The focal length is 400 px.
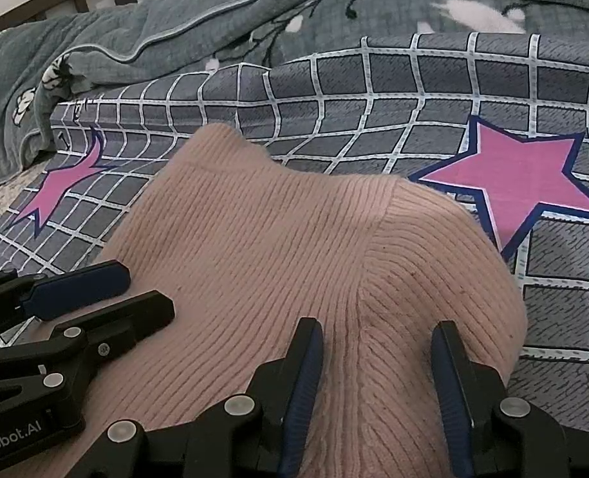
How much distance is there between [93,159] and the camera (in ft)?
1.49

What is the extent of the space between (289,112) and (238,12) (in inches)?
5.47

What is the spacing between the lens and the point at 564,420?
0.10 meters

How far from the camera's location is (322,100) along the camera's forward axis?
0.32 meters

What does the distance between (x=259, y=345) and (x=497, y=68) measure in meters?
0.23

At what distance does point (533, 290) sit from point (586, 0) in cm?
22.0

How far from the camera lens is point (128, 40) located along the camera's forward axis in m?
0.46

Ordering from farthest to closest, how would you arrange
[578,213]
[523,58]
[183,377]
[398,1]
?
[398,1], [523,58], [578,213], [183,377]

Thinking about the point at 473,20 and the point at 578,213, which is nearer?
the point at 578,213

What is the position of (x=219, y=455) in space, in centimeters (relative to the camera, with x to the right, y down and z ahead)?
(-1.6, 4.0, 6.7)

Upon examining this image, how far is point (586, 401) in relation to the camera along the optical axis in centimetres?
10.5

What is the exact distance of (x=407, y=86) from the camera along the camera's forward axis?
27.9 cm

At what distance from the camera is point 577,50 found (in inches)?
7.19

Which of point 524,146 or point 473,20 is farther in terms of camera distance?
point 473,20

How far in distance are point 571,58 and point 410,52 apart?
4.53 inches

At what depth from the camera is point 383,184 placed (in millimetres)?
177

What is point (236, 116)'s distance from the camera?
1.175ft

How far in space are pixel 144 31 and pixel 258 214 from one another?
405 millimetres

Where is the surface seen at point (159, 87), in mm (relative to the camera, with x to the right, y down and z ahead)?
(-150, -157, 386)

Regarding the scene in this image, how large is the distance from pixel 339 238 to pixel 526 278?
8.7 cm

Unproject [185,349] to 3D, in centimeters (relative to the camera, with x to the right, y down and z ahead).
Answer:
(-4.2, 4.1, 14.2)

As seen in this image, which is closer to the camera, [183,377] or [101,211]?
[183,377]

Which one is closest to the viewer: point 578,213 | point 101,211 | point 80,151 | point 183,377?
point 183,377
